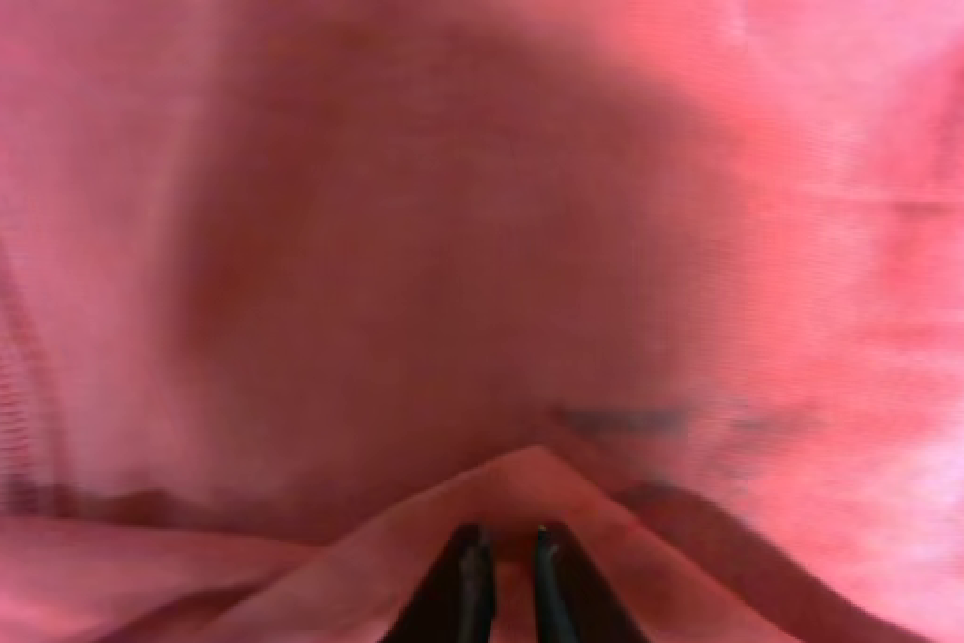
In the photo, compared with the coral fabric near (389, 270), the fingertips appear lower.
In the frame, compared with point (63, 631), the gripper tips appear higher.
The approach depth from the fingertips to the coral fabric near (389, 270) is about 2.4 centimeters.
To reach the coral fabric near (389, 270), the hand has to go left.
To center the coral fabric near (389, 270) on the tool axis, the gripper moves 2.0 centimeters left and 3.8 centimeters up.
